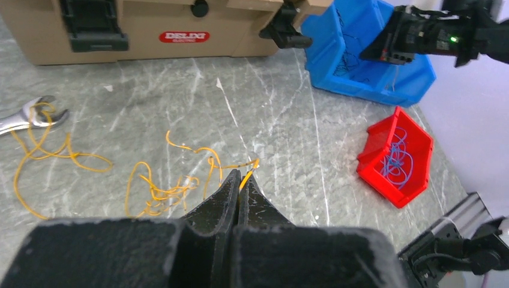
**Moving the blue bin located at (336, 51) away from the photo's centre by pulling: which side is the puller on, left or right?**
right

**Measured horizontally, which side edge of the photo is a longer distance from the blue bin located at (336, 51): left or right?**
left

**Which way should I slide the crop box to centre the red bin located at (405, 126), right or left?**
right

